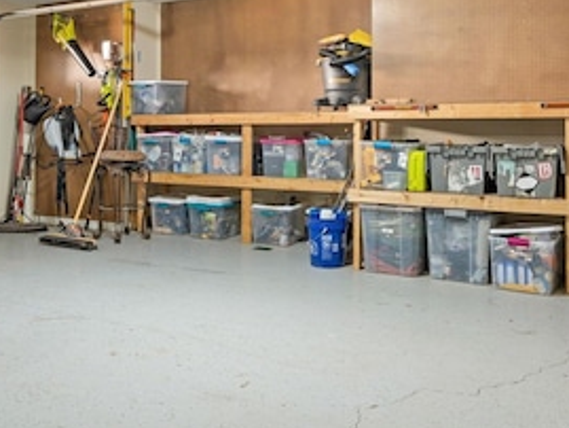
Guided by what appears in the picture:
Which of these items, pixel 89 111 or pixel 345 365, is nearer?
pixel 345 365

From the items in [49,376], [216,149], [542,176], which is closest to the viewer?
[49,376]

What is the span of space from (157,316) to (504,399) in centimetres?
177

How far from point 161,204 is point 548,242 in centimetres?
347

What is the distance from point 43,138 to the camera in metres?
6.86

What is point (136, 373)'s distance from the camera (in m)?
2.67

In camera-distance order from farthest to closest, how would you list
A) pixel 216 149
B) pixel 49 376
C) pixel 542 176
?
pixel 216 149
pixel 542 176
pixel 49 376

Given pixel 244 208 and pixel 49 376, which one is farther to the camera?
pixel 244 208

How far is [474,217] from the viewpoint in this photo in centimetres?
450

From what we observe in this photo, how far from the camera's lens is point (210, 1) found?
6.21 metres

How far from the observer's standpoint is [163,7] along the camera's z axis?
253 inches

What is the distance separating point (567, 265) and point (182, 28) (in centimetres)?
423

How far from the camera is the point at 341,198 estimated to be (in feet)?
17.7

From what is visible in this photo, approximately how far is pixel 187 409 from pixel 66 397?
48cm

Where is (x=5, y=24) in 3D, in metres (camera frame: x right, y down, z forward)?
(-3.18, -2.15, 6.47)

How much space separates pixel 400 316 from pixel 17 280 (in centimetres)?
254

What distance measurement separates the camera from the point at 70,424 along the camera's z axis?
2.20m

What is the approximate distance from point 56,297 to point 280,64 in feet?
10.7

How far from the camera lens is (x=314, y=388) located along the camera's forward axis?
102 inches

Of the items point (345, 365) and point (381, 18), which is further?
point (381, 18)

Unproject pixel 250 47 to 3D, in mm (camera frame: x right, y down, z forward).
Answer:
(-353, -1691, 6079)

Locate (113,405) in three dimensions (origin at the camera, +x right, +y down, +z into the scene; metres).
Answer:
(-0.65, 0.70, 2.36)

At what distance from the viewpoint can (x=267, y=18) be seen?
5.97 m
